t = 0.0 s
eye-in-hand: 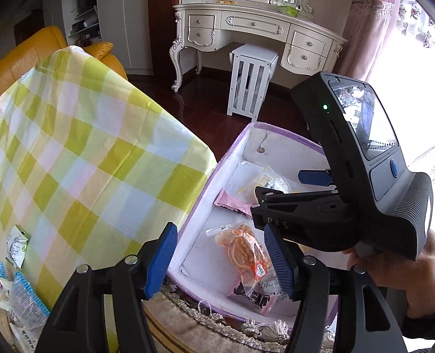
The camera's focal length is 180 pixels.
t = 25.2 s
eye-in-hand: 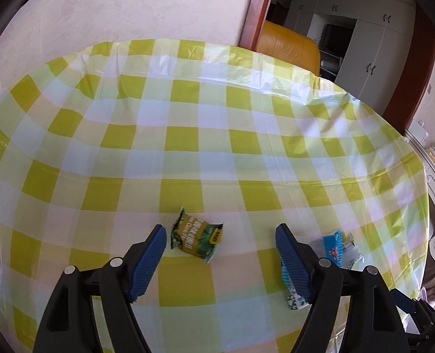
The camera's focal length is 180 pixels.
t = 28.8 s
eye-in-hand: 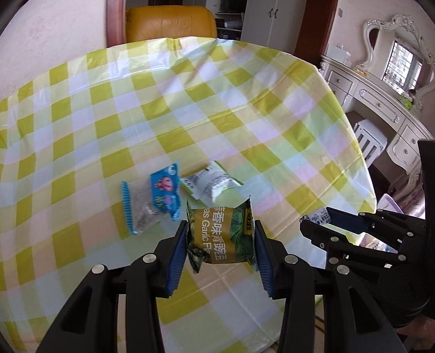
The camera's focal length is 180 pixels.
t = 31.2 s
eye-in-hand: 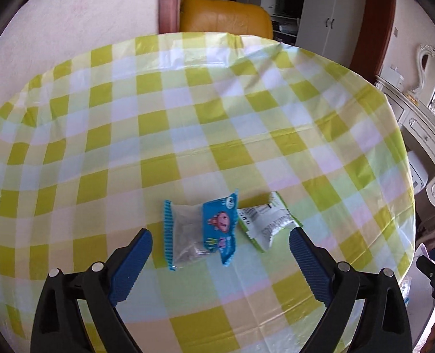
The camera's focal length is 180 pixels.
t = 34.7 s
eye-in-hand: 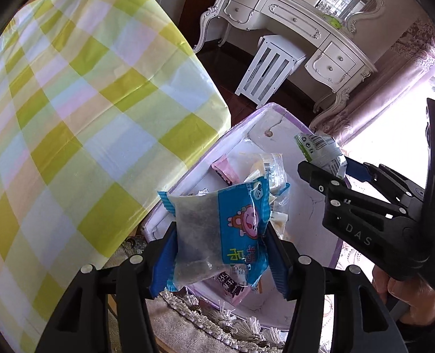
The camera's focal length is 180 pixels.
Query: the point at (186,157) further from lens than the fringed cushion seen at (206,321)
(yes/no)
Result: yes
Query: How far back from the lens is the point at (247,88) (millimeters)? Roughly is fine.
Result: 1086
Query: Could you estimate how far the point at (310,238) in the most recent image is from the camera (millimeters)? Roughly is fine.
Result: 307
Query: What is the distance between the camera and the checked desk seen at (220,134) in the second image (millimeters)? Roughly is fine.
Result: 315
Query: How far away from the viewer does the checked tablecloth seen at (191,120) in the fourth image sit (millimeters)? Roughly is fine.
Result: 318
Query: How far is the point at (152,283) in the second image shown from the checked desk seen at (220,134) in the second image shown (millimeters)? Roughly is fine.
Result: 260
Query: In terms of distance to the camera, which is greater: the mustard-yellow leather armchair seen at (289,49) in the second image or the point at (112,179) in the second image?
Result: mustard-yellow leather armchair seen at (289,49) in the second image
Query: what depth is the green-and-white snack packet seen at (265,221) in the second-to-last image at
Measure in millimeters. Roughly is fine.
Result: 181
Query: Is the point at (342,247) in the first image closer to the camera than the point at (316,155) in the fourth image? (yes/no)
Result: yes
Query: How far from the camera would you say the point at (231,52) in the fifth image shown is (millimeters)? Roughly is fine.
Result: 1468
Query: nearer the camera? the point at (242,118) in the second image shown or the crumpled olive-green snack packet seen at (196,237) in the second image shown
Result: crumpled olive-green snack packet seen at (196,237) in the second image shown
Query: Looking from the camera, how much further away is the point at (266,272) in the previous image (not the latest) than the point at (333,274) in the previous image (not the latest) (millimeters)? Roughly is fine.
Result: 110
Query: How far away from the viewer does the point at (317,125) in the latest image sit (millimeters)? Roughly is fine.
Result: 1152
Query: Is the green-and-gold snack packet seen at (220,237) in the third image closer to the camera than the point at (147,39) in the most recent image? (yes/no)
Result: yes
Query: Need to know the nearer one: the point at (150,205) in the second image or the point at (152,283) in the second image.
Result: point at (152,283) in the second image
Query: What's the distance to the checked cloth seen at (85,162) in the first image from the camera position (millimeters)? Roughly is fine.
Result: 219
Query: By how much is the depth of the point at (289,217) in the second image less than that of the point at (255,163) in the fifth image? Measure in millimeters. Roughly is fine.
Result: 88
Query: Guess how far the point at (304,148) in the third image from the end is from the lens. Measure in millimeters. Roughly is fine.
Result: 332
